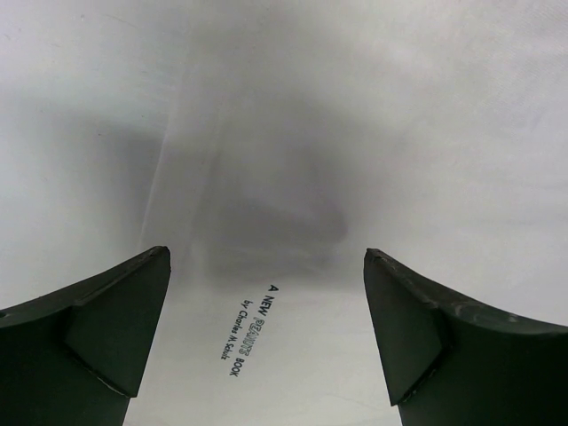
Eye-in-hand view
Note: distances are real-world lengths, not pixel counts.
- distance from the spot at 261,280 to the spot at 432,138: 11 cm
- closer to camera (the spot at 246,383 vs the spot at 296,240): the spot at 296,240
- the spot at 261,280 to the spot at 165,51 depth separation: 6 cm
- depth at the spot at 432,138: 15 cm
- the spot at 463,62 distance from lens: 14 cm
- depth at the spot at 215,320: 21 cm
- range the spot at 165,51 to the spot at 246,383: 21 cm
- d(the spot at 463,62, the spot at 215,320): 18 cm
